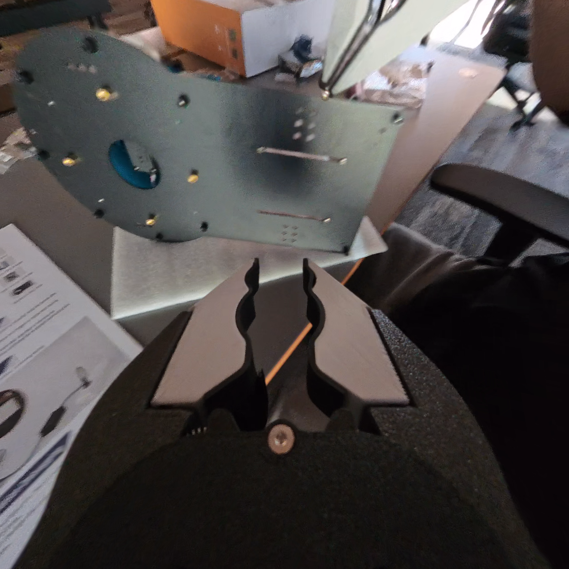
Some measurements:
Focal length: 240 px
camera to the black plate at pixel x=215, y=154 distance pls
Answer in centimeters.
~19 centimeters
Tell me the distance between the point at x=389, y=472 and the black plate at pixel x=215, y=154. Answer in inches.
~8 inches
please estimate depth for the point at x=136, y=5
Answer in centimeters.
~278 centimeters
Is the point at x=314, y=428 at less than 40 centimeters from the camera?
Yep
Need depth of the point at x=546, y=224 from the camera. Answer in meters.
~0.34 meters
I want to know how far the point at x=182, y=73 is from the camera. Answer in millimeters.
~156 millimeters
